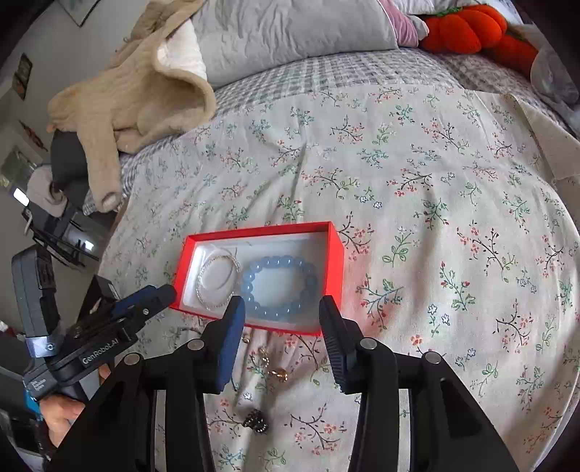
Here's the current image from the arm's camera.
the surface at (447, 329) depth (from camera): 0.15 m.
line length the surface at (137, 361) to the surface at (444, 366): 0.11 m.
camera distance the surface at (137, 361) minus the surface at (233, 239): -0.18 m.
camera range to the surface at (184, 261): 0.25 m.
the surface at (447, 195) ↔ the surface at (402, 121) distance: 0.16 m.
